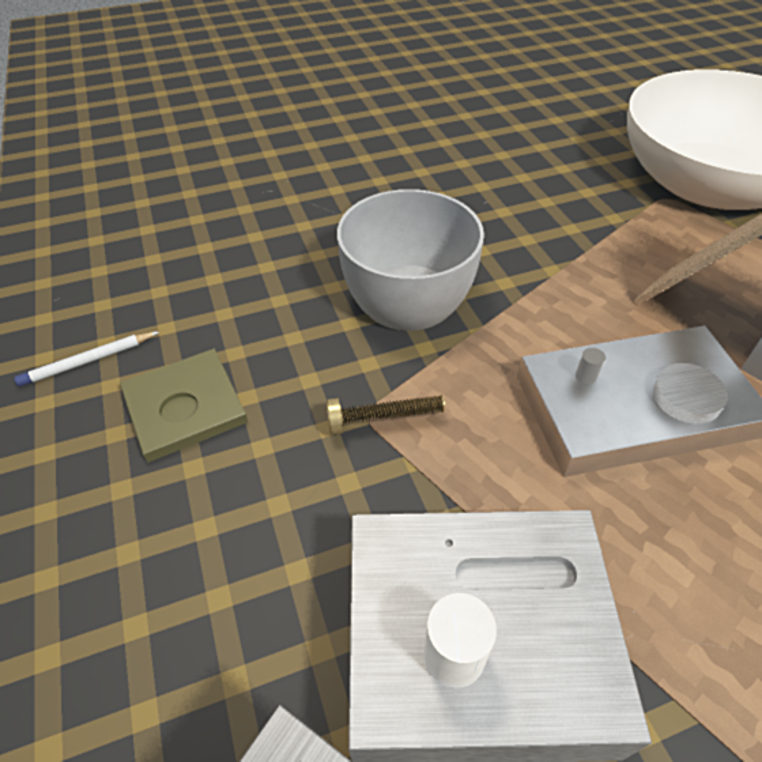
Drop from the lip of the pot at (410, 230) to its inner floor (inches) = 2.4
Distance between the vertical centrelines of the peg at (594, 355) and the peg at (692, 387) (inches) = 2.4
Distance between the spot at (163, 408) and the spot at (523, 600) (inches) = 10.1
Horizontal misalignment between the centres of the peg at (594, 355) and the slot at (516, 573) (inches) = 6.2
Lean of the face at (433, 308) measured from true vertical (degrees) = 11
